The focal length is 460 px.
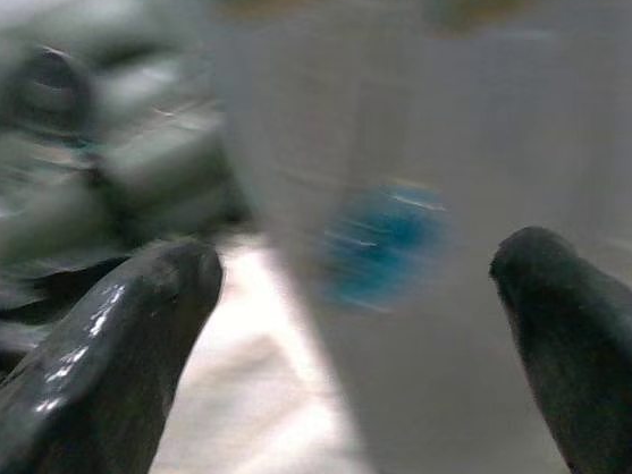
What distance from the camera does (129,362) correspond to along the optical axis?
6.6cm

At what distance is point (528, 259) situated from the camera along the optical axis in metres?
0.086

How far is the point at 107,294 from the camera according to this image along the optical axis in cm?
6.9

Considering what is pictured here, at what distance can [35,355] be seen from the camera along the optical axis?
0.202 ft

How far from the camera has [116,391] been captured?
63mm

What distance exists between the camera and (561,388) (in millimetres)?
78

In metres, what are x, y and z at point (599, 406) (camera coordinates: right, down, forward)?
(0.044, 0.026, 0.069)

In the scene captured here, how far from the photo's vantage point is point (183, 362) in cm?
8.7

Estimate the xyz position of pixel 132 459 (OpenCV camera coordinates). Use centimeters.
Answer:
(-2.8, 3.3, 6.9)

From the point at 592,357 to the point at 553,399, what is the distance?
0.016m

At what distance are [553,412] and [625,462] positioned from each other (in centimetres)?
1.7

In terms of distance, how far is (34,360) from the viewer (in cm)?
6.1

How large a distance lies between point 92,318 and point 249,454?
906 millimetres

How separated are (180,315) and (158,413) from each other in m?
0.017

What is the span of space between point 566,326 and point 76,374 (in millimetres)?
72

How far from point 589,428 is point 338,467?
856mm

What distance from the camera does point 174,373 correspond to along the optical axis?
82 millimetres

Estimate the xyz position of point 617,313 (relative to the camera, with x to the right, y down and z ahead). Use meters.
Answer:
(0.045, 0.011, 0.066)
